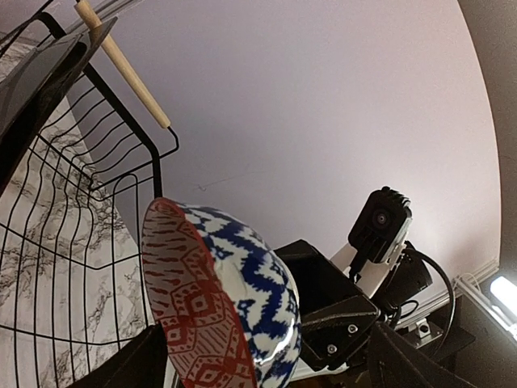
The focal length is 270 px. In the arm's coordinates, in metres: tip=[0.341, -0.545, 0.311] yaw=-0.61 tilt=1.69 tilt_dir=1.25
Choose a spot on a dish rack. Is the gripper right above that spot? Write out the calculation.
Dish rack: pixel (73, 293)
Going straight down, the gripper lands at: (266, 341)
Offset right in the image: about -0.014 m
Offset up in the image: about 0.203 m
Image right, in the arm's axes = (cos(yaw), sin(yaw)) = (cos(-0.61), sin(-0.61)) = (0.820, -0.573)
Image up, in the arm's axes = (-sin(yaw), cos(yaw)) = (0.573, 0.820)
Move = offset right * image right + offset up * image up = -0.014 * (0.820, -0.573) + 0.203 * (0.573, 0.820) = (0.105, 0.174) m
Target = tip + move = (0.341, -0.545) + (0.105, 0.174) = (0.446, -0.371) m
Distance to move = sqrt(0.105^2 + 0.174^2) = 0.203 m
Lined up (within 0.02 m)? 0.203 >= 0.02, so no
